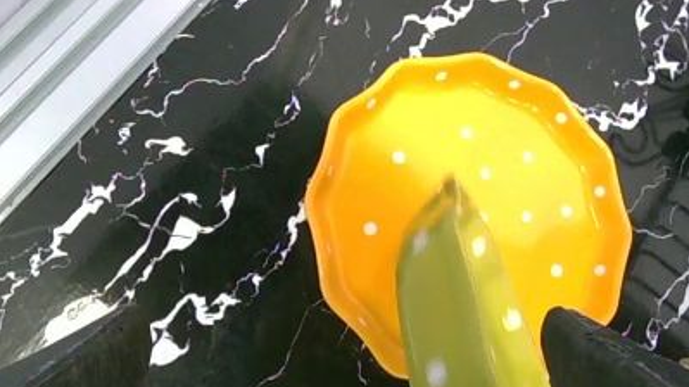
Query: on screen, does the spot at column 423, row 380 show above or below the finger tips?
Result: below
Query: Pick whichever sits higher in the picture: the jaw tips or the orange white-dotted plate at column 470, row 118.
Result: the orange white-dotted plate at column 470, row 118
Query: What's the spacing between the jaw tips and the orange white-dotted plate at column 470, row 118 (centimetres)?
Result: 27.6 centimeters
